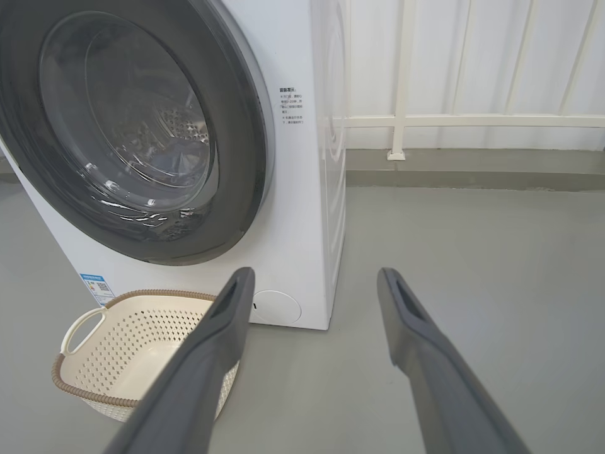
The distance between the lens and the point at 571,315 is 60.8 centimetres.
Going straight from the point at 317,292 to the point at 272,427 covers 22.4 centimetres.
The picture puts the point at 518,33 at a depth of 94.9 centimetres.
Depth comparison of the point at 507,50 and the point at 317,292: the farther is the point at 507,50.
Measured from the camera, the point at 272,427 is 48.4 centimetres away.
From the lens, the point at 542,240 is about 82.5 centimetres away.
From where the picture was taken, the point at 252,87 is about 34.6 centimetres away.
